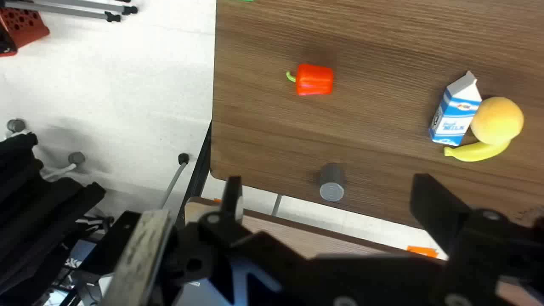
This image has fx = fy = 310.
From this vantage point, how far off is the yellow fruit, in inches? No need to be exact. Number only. 17
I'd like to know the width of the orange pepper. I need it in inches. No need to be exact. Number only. 2
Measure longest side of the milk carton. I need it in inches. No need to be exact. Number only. 4
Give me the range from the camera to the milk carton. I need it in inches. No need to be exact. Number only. 17
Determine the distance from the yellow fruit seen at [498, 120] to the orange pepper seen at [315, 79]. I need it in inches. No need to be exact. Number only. 10
